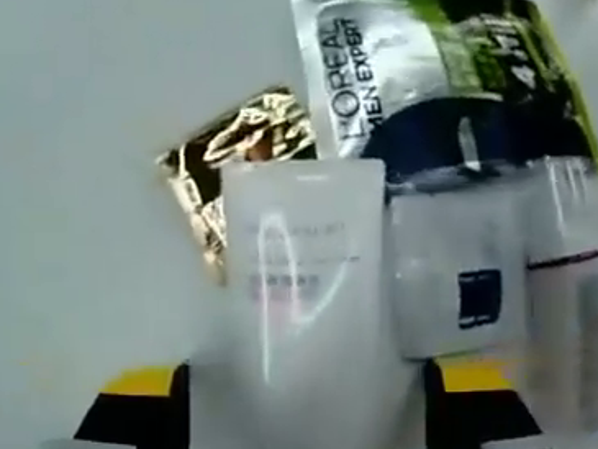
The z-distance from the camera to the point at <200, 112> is 14.3 centimeters.
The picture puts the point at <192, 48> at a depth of 15.0 centimeters.
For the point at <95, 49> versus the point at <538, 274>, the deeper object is the point at <95, 49>.
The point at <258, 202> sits 12.5 centimeters from the camera.
